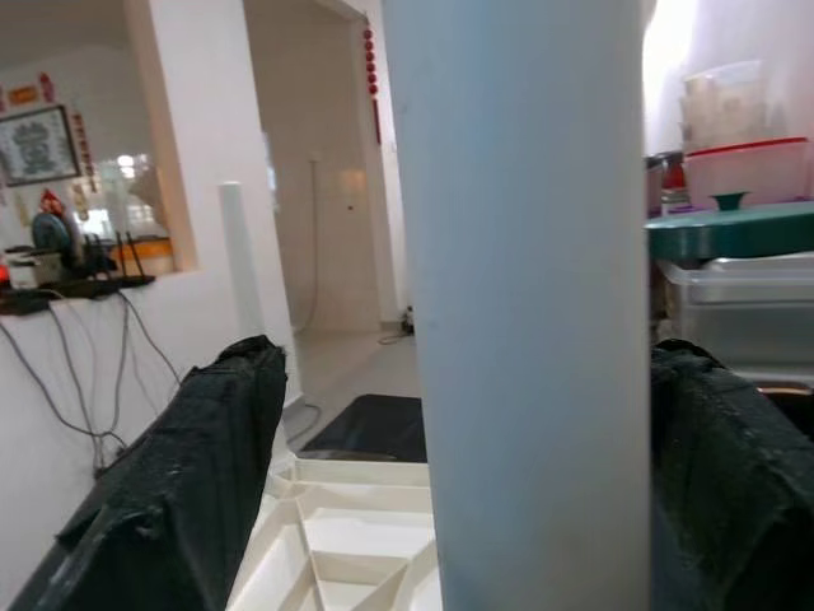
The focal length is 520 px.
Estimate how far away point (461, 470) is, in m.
0.08
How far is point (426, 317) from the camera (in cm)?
7.7
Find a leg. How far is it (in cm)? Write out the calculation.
Position in the image: (515, 317)
Endpoints: (415, 307), (647, 303)
Apparent size = √((647 − 415)² + (307 − 303)²) = 232 px
Actual size ≈ 3.3 cm
Distance = focal length × actual size ÷ apparent size = 520 × 3.3 ÷ 232 = 7.4 cm
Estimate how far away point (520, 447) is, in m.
0.07
